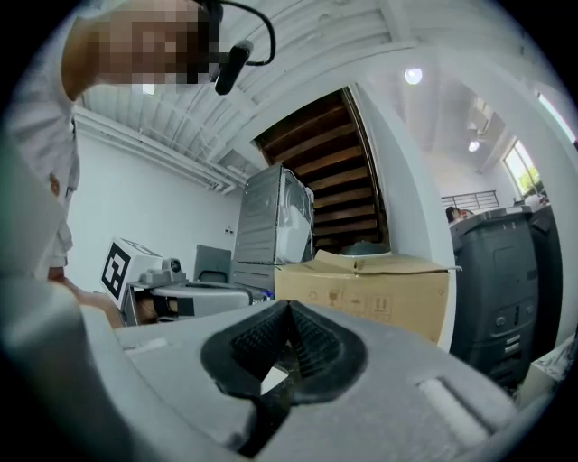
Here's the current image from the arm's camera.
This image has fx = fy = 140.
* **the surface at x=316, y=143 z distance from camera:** 1.49 m
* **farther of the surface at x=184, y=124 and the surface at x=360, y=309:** the surface at x=184, y=124
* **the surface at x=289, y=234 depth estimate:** 0.95 m
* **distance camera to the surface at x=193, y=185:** 2.10 m
